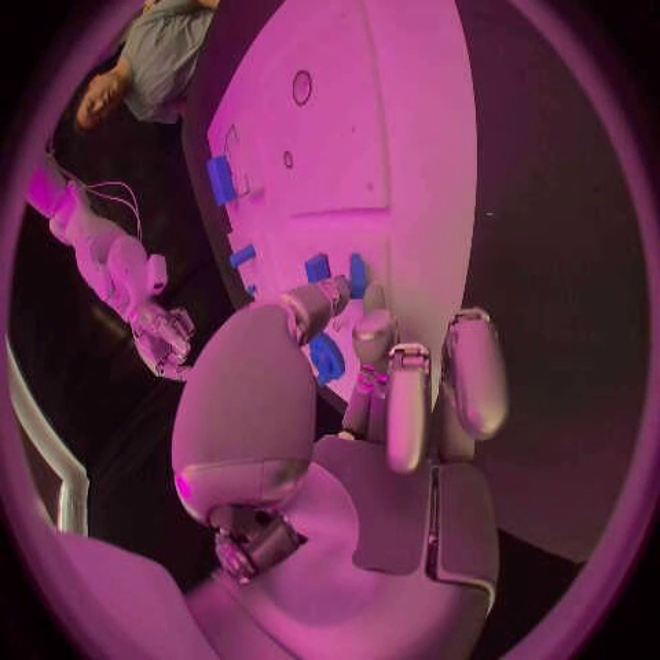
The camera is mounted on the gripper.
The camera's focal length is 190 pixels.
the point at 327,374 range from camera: 24.3 cm
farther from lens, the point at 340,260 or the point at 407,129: The point at 340,260
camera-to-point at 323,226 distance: 14.8 cm
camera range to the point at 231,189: 21.8 cm
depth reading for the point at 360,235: 12.7 cm
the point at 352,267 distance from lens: 13.4 cm
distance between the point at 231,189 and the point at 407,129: 25.0 cm
